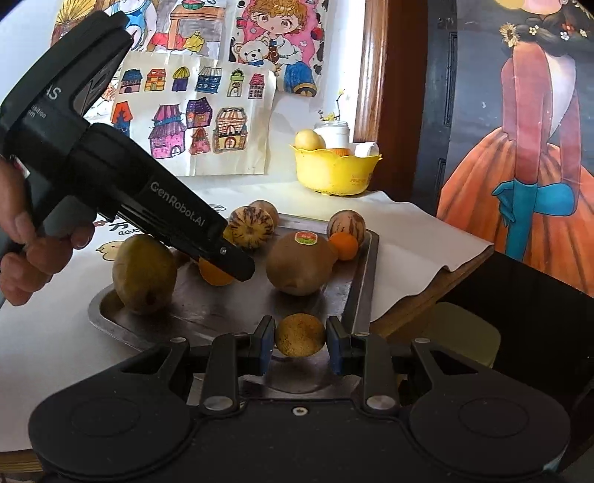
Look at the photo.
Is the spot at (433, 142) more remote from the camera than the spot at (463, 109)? Yes
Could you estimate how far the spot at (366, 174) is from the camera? 57.2 cm
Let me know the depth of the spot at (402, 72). 60.4 cm
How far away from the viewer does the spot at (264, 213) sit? 30.9 cm
